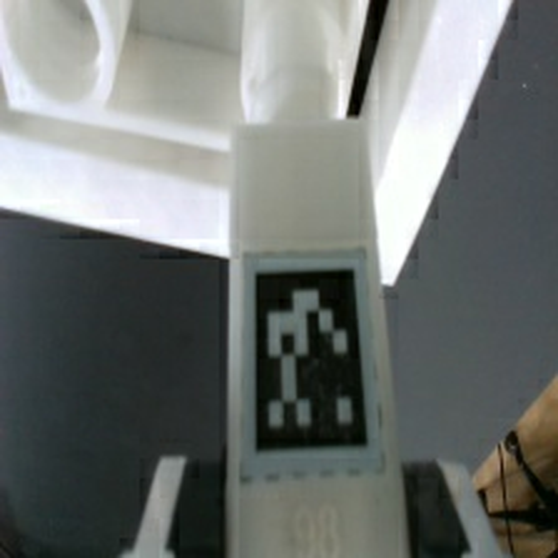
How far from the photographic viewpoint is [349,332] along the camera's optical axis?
0.245 feet

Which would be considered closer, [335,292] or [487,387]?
[335,292]

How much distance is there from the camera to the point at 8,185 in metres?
0.133

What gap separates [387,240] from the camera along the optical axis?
0.151 m

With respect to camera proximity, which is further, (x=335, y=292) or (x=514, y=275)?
(x=514, y=275)

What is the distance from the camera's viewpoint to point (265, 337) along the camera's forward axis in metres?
0.074

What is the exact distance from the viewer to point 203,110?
128 mm

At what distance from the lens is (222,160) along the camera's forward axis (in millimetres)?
135

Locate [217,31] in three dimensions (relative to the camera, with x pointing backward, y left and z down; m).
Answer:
(-0.136, 0.022, -0.047)

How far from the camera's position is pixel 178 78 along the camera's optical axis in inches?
5.12

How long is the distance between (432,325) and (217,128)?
0.481 feet

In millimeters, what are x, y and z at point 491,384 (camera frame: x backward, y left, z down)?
(-249, -132, 39)

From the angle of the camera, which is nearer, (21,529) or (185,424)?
(185,424)

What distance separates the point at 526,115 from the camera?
0.160m

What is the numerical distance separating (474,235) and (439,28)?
0.097 metres

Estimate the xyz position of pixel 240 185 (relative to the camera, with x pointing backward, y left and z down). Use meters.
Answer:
(-0.080, 0.009, -0.010)

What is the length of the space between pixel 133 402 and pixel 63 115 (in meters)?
0.155

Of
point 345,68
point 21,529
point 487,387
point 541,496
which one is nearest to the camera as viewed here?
point 345,68

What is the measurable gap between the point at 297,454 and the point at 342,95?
0.067 m

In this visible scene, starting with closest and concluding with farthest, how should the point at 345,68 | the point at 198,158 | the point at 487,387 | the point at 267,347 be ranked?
the point at 267,347 → the point at 345,68 → the point at 198,158 → the point at 487,387

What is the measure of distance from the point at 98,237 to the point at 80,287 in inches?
1.04

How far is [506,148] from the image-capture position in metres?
0.167

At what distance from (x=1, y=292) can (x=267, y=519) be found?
19.9cm
